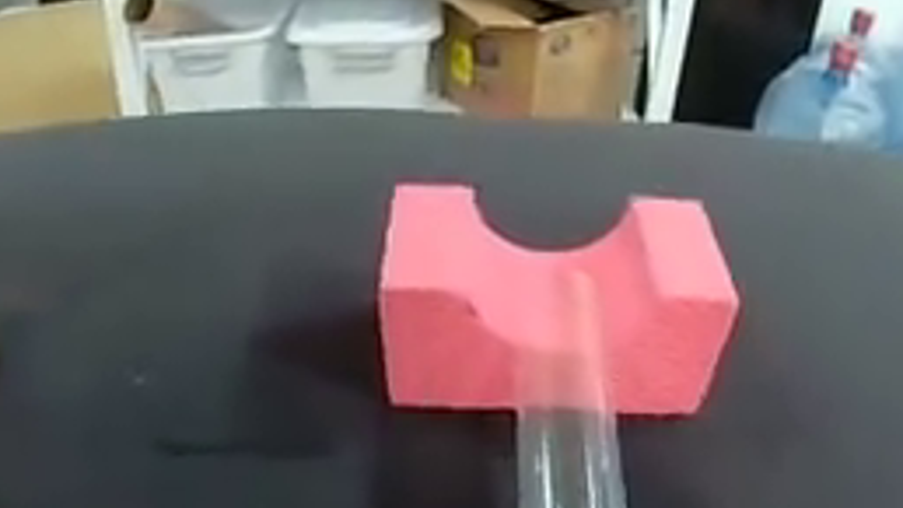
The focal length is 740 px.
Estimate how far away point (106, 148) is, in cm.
26.0
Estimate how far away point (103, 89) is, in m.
1.945
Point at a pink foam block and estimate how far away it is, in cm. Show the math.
Pixel: (470, 303)
Edges: (382, 294), (735, 308)
Span in the image = √((735 - 382)² + (308 - 294)²) = 353 px
Actual span ≈ 7.9 cm
Depth = focal length · actual span / span in the image = 740 · 7.9 / 353 = 16.6 cm
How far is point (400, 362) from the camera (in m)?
0.171
